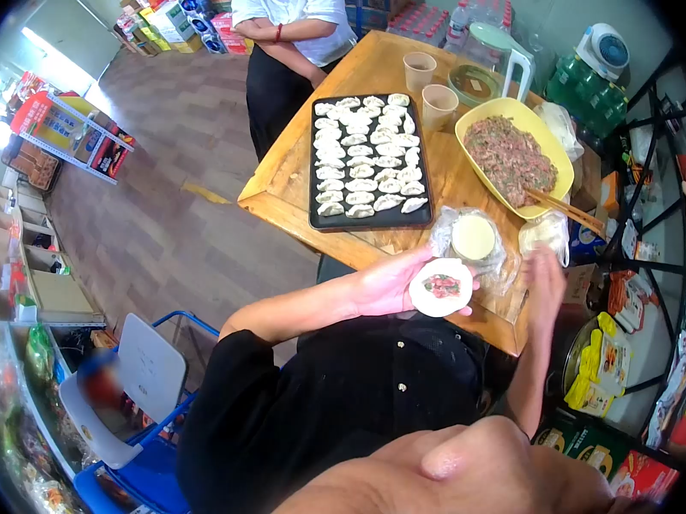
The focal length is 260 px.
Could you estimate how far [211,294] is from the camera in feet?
3.84

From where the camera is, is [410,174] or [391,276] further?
[410,174]

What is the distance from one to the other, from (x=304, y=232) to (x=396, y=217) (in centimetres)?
17.7

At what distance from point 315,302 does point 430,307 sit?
14.7 cm

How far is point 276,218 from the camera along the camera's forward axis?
1.693 feet

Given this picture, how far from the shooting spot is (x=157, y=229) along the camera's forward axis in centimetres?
127.0

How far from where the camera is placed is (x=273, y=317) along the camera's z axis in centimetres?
36.2

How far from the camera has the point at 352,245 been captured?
484mm

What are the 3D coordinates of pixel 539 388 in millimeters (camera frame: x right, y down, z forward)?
(311, 203, 289)

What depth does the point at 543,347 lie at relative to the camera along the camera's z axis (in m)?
0.28

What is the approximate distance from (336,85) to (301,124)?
15.1 cm

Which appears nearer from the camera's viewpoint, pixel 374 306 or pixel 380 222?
pixel 374 306

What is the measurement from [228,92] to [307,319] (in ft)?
5.93

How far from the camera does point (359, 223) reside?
0.49 metres

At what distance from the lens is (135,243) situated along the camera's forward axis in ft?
4.19

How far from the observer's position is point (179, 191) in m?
1.30

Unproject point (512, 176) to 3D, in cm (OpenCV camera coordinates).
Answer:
(30.5, -14.6, 38.6)

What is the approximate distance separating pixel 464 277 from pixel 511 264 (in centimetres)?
22.5

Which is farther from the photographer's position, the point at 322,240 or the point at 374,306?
the point at 322,240

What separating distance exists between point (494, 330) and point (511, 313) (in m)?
0.05

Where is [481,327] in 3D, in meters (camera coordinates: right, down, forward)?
(0.259, 0.130, 0.433)
